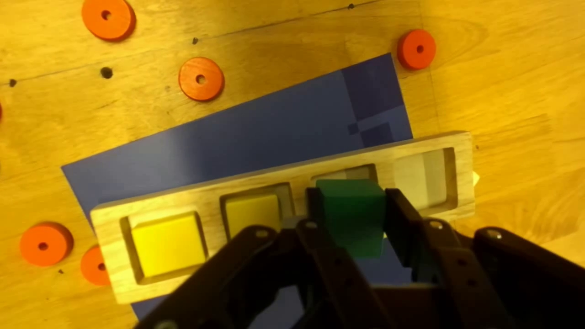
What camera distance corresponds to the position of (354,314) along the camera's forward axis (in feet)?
0.245

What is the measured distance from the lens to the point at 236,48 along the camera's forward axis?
0.965ft

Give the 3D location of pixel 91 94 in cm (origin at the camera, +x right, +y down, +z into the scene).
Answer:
(-16.8, -5.9, 27.8)

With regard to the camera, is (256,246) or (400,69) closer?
(256,246)

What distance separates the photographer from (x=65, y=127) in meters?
0.278

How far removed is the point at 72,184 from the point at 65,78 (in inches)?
5.71

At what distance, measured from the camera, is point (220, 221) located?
0.180 m

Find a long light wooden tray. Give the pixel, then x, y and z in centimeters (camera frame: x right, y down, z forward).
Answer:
[108,250], at (-9.5, 4.3, 17.1)

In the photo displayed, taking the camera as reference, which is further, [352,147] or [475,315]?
[352,147]

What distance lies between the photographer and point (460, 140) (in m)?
0.199

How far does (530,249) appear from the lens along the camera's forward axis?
0.364 feet

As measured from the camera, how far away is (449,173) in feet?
0.680

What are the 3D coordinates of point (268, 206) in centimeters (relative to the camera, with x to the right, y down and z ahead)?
(-1.4, 2.1, 17.9)

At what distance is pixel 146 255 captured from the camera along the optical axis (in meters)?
0.176

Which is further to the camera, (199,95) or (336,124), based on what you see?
(199,95)

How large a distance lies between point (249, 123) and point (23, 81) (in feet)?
0.692

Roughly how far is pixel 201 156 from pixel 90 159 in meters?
0.056

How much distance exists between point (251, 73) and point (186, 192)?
0.160 metres

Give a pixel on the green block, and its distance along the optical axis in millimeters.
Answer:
(351,209), 161 millimeters
